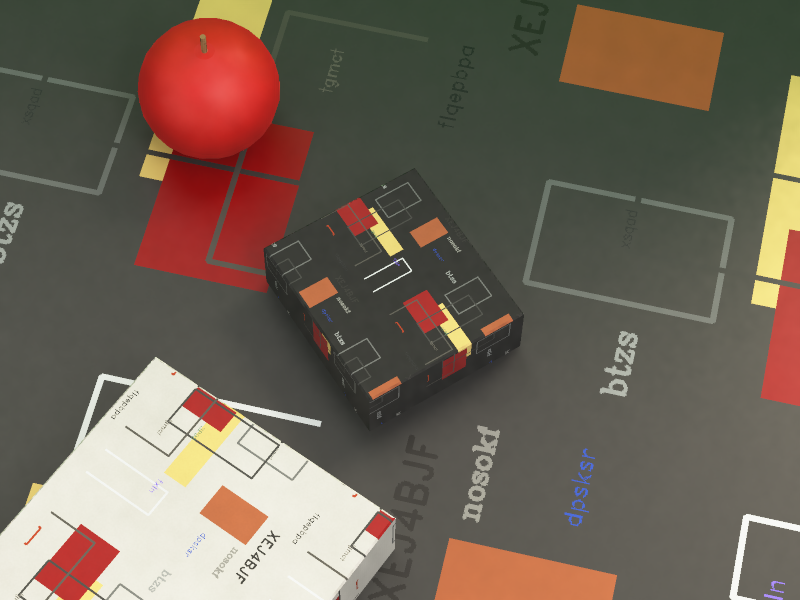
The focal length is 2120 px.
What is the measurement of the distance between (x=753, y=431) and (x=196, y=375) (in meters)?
0.230

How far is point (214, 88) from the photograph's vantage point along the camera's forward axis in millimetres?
880

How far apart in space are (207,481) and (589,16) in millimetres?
295

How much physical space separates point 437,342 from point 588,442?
75mm

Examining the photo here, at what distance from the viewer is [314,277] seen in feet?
2.832

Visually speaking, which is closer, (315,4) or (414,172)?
(414,172)

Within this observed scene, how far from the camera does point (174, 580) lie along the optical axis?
2.613 feet

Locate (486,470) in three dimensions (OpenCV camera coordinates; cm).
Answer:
(3.5, 6.9, 85.5)

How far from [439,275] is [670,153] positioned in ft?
0.435

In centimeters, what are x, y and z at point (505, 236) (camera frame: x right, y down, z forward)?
(4.5, -2.7, 90.8)

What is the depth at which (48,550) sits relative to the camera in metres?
0.802

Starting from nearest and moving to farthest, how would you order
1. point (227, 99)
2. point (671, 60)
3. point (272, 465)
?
point (272, 465) < point (227, 99) < point (671, 60)

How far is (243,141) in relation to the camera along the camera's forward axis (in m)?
0.898

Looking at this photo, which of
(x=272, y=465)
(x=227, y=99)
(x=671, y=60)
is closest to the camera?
(x=272, y=465)

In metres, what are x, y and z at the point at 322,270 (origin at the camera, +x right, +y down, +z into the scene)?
(-0.032, -0.012, 0.865)

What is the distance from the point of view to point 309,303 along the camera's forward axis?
857 mm

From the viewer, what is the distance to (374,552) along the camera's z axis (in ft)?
2.662

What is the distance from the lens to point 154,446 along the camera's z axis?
2.699 ft

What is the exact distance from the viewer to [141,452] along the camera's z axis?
82.1cm

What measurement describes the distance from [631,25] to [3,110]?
0.285m

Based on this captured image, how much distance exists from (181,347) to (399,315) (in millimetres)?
95

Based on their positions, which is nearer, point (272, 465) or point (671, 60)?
point (272, 465)

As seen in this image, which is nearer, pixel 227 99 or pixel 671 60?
pixel 227 99
